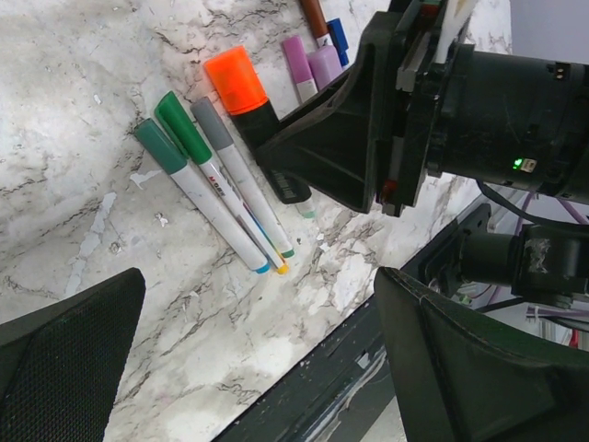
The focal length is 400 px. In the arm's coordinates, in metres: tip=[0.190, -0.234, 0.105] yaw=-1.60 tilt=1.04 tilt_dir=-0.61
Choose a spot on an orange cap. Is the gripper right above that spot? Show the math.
Orange cap: at (229, 68)
Going straight down, the gripper lands at: (143, 250)
Offset right in the picture ≈ 0.043 m
Offset up in the picture ≈ 0.101 m
Picture right, in the arm's axes = (cos(yaw), sin(yaw)) = (cos(-1.60), sin(-1.60)) = (-0.029, -1.000)
Picture up, in the arm's axes = (-sin(yaw), cos(yaw)) = (1.000, -0.029)
Move = offset right × picture right + offset up × picture up = 0.043 × (-0.029, -1.000) + 0.101 × (1.000, -0.029) = (0.100, -0.046) m
Target = tip + move = (0.190, -0.234) + (0.100, -0.046) = (0.290, -0.280) m
Distance to move = √(0.100² + (-0.046)²) = 0.110 m
Lined up (within 0.02 m)? 0.110 ≥ 0.02, so no
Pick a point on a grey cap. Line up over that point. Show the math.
Grey cap: at (202, 108)
Going straight down, the gripper lands at: (143, 250)
Offset right in the picture ≈ 0.034 m
Offset up in the picture ≈ 0.081 m
Picture right, in the arm's axes = (cos(yaw), sin(yaw)) = (cos(-1.60), sin(-1.60)) = (-0.029, -1.000)
Picture up, in the arm's axes = (-sin(yaw), cos(yaw)) = (1.000, -0.029)
Move = offset right × picture right + offset up × picture up = 0.034 × (-0.029, -1.000) + 0.081 × (1.000, -0.029) = (0.080, -0.036) m
Target = tip + move = (0.190, -0.234) + (0.080, -0.036) = (0.270, -0.270) m
Distance to move = √(0.080² + (-0.036)²) = 0.088 m
Already lined up (within 0.02 m)? 0.088 ≥ 0.02, so no
